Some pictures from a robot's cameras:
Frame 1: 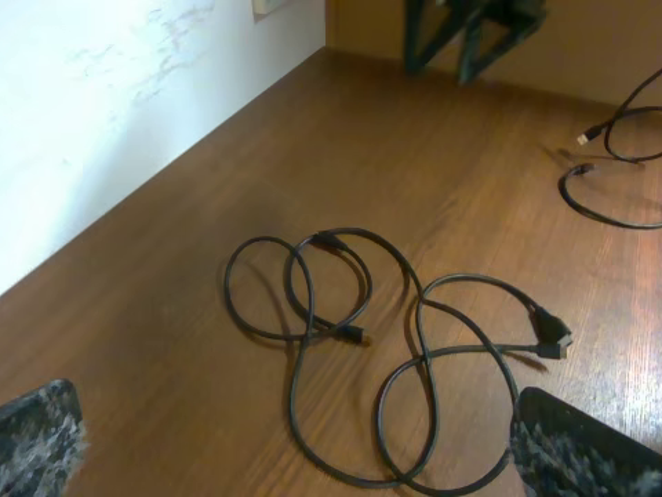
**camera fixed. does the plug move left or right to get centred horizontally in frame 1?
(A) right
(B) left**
(B) left

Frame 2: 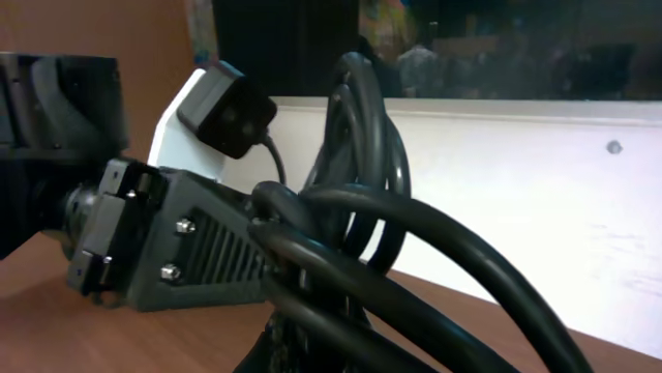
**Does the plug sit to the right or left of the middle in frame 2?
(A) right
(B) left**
(B) left

